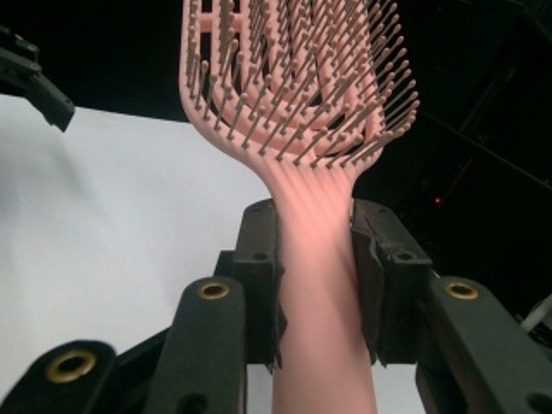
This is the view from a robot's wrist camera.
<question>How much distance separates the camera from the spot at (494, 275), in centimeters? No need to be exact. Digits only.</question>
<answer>159</answer>
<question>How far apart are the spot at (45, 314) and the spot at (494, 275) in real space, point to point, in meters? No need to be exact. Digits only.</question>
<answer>1.76</answer>
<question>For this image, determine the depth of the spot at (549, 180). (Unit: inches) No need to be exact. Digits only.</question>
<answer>51</answer>
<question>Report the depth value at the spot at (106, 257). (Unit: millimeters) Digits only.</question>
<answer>284</answer>
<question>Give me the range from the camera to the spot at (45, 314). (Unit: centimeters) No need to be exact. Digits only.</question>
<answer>23</answer>
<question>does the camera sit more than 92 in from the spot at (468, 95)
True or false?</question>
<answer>false</answer>
